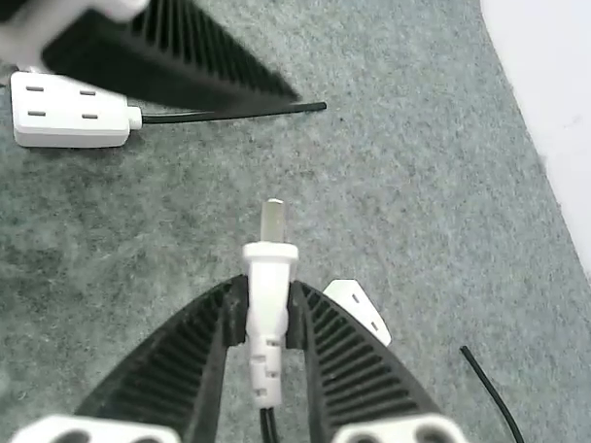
[request] What's the camera depth reading for the small white plug located at (269, 310)?
[reply] Approximately 12.8 centimetres.
[request] How far apart, point to point, are the surface at (455, 357) and the small white plug located at (269, 310)?
[reply] Approximately 23.3 centimetres.
[request] How far away from the viewer does the surface at (267, 5) sit?
[reply] Approximately 30.6 centimetres.
[request] I'd like the distance from the camera to the surface at (110, 214).
[reply] Approximately 22.3 centimetres.
[request] Is the surface at (455, 357) farther from the camera than the surface at (228, 166), or is it the other way around?
[reply] The surface at (455, 357).
[request] From where the camera sits, does the surface at (411, 26) lie nearer than the surface at (145, 264)?
[reply] No.
